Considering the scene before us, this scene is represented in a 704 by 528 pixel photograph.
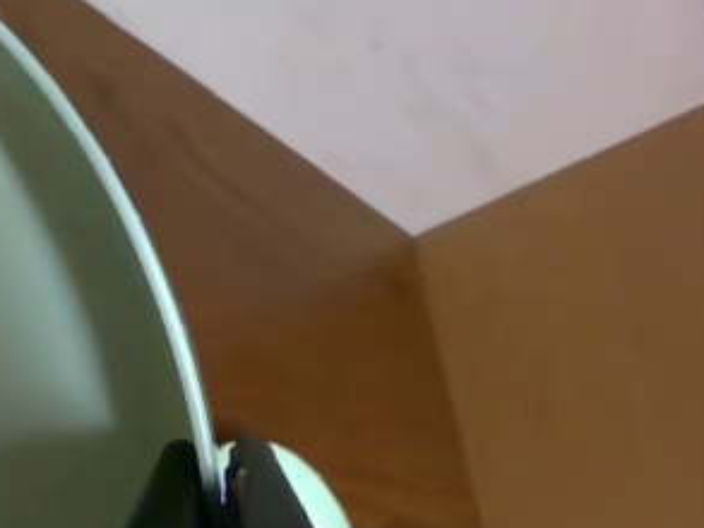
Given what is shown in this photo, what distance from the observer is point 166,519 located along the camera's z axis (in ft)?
0.234

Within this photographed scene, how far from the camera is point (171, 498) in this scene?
75mm

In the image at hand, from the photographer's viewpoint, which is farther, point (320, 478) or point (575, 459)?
point (575, 459)

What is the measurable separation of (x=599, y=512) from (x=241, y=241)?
0.365 meters

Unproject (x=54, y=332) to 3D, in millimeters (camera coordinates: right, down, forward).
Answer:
(-39, 9, 99)

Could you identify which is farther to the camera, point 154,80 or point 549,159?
point 549,159

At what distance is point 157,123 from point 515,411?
0.419 m

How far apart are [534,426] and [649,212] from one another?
0.222 metres

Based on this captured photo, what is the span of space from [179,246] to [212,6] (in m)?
0.194

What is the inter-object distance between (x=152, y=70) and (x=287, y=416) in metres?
0.289

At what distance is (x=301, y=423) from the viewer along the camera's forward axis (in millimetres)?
583

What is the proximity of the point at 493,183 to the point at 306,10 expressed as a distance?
31.5 centimetres

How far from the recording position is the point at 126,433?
0.100m

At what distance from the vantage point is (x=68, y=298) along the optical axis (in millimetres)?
98

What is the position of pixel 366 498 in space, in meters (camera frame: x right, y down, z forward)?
(0.007, 0.176, 0.615)

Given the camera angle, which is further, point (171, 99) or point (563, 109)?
point (563, 109)

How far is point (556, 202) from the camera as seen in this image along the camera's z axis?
826mm

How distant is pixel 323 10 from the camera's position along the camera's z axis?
0.618 m

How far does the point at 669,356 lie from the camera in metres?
0.715

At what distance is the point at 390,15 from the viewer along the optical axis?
63.9 cm

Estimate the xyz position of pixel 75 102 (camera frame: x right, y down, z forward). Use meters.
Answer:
(-0.188, -0.111, 0.505)
